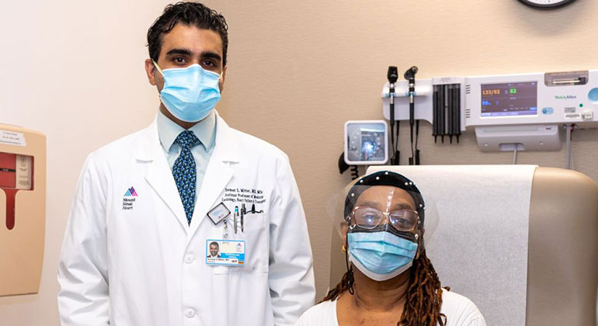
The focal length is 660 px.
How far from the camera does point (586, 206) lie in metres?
1.58

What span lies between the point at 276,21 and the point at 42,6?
0.87 m

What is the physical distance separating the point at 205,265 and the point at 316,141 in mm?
975

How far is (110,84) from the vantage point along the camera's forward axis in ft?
7.63

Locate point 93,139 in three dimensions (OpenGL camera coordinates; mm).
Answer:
(-693, 80, -2240)

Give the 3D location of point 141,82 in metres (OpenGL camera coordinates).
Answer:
(-0.59, 0.30, -2.51)

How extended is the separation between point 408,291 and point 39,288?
42.3 inches

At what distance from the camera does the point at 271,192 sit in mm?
1686

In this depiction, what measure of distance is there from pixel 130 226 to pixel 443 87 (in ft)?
3.85

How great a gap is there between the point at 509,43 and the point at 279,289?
1.18 m

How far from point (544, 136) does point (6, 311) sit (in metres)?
1.69

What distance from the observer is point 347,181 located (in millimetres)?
2412

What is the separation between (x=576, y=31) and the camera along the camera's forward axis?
216 cm

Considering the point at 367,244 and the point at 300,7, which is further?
the point at 300,7

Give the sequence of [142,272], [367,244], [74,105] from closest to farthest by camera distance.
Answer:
1. [367,244]
2. [142,272]
3. [74,105]

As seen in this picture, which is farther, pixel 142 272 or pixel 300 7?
pixel 300 7

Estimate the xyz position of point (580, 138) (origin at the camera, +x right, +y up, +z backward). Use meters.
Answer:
(0.91, 0.08, -2.14)

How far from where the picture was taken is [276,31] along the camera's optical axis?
100.0 inches

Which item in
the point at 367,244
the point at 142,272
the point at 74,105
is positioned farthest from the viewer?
the point at 74,105

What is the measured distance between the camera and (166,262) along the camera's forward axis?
1.58 meters

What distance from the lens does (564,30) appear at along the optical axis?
2170 millimetres

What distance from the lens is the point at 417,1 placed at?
92.4 inches

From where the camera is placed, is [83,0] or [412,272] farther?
[83,0]
